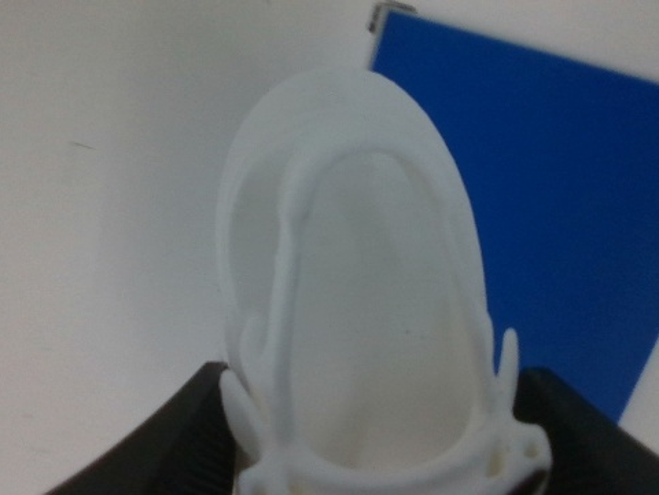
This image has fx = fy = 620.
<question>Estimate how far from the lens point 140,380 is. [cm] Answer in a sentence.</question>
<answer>The distance from the camera to point 140,380 is 20.5 cm.</answer>
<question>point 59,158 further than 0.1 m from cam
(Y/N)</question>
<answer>Y</answer>
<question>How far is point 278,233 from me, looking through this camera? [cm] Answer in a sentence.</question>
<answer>The range from the camera to point 278,233 is 13.9 cm.</answer>
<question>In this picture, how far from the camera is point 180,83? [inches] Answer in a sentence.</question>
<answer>Point 180,83 sits 7.2 in from the camera.</answer>
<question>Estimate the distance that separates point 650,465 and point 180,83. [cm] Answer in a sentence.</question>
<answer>In the real scene, point 650,465 and point 180,83 are separated by 15.2 cm, point to point.</answer>
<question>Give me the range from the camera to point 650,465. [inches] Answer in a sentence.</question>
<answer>The range from the camera to point 650,465 is 3.2 in.</answer>
